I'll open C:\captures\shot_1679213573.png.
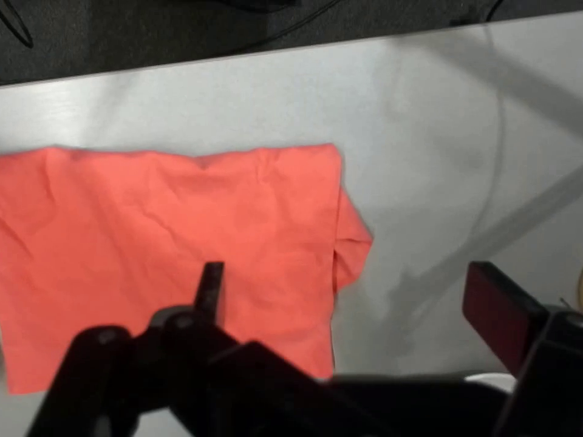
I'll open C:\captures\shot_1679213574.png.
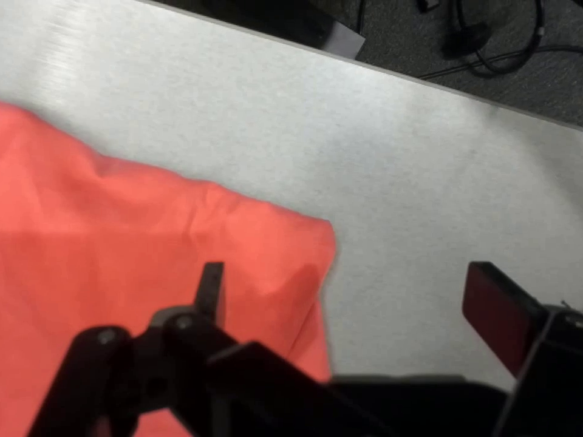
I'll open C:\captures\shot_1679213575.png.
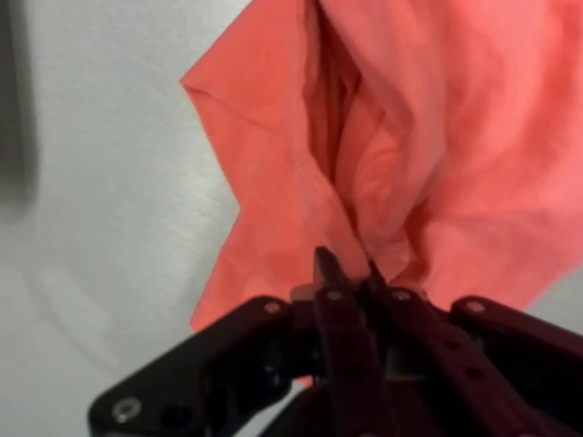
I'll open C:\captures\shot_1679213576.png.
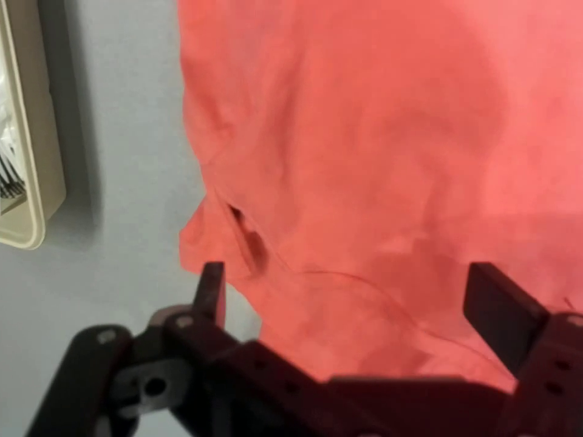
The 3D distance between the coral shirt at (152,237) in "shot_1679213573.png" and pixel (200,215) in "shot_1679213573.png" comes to 2.3 inches.
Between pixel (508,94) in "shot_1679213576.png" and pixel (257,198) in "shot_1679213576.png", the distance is 5.4 inches.
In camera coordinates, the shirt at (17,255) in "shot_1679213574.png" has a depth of 10.3 inches.
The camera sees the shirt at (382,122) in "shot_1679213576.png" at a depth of 8.8 inches.
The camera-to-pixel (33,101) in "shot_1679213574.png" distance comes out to 9.9 inches.
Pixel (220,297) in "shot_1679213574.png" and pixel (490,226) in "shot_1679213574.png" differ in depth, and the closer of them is pixel (220,297) in "shot_1679213574.png".
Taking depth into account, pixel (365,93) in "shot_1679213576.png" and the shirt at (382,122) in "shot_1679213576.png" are 0.6 inches apart.
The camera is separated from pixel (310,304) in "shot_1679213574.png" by 11.3 inches.
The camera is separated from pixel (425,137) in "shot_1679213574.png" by 11.0 inches.
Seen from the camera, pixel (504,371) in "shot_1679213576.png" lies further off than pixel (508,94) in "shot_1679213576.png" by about 1.7 inches.
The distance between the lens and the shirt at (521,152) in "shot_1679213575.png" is 7.8 inches.
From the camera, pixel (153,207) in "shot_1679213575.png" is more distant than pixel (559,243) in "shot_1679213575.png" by 3.0 inches.
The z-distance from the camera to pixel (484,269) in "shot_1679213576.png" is 6.0 inches.
